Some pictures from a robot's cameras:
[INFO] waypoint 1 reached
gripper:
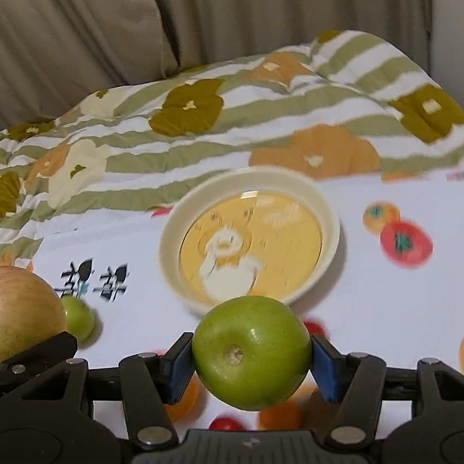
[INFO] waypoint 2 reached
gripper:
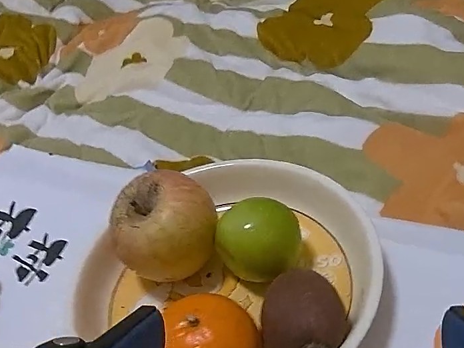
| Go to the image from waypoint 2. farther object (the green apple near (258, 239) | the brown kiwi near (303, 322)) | The green apple |
